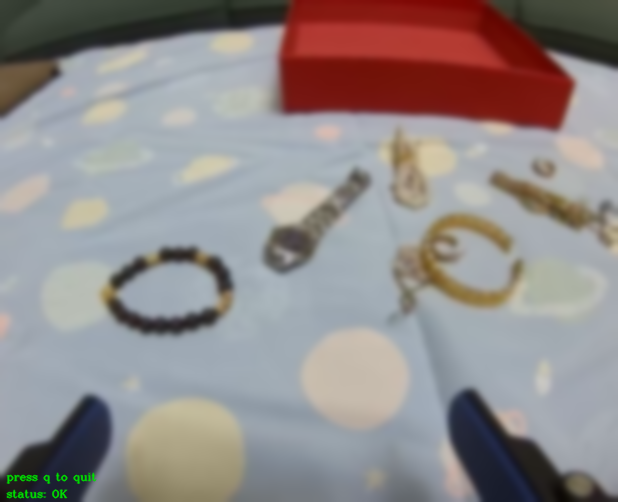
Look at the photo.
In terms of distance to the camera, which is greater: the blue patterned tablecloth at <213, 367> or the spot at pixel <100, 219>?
the spot at pixel <100, 219>
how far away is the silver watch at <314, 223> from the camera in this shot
around 235 mm
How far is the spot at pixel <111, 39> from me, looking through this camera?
around 913 mm
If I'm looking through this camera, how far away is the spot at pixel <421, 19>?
around 457 mm
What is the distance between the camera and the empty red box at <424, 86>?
around 295 mm
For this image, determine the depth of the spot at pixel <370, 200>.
around 251 mm
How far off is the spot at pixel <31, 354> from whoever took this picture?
around 182 mm
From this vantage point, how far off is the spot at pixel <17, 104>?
around 404 mm
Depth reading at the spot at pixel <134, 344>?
around 188 mm
